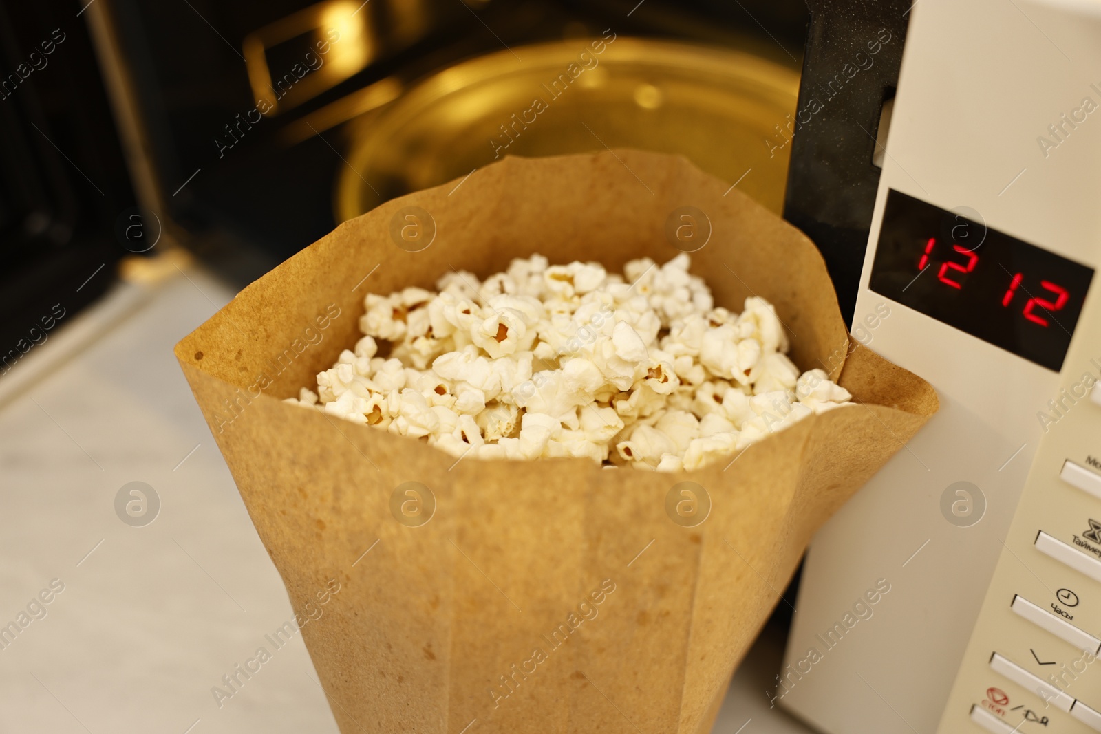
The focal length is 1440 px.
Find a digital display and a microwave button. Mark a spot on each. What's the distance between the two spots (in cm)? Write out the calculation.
Digital display: at (979, 278), depth: about 38.4 cm
Microwave button: at (1031, 682), depth: about 41.9 cm
Offset across the image: about 11.8 cm
Depth offset = 41.9 - 38.4 = 3.5 cm
Straight-line distance = sqrt(offset across the image^2 + depth offset^2) = sqrt(11.8^2 + 3.5^2) = 12.3 cm
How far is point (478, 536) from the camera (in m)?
0.375
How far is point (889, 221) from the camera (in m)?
0.396
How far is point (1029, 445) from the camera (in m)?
0.395
